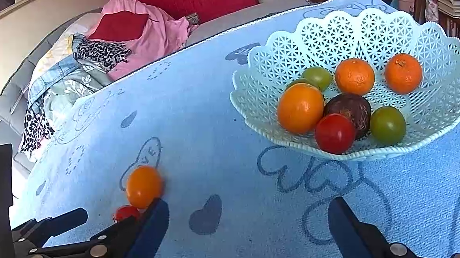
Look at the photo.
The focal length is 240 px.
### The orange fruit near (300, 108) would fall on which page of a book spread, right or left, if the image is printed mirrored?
Left.

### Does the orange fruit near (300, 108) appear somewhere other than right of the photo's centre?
No.

